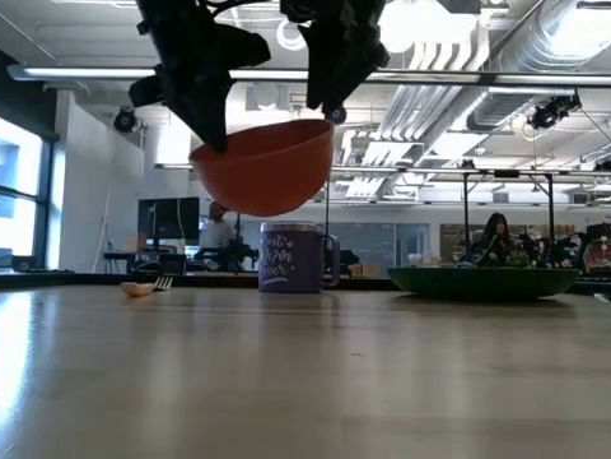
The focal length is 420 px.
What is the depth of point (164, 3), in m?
0.40
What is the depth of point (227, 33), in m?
0.45
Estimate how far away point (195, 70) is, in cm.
41.4
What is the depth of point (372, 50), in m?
0.51
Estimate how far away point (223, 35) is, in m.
0.44
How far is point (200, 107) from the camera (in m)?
0.43
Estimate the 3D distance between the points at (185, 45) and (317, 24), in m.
0.13
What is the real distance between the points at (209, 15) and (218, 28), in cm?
1.6
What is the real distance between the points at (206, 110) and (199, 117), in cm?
1.2
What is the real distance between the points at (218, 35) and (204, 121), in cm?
9.1
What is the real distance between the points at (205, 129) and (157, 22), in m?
0.11
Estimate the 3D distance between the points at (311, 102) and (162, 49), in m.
0.16
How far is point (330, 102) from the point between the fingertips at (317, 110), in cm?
2.4
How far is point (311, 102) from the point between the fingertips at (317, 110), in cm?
2.5
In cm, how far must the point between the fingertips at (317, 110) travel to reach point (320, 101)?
2.9
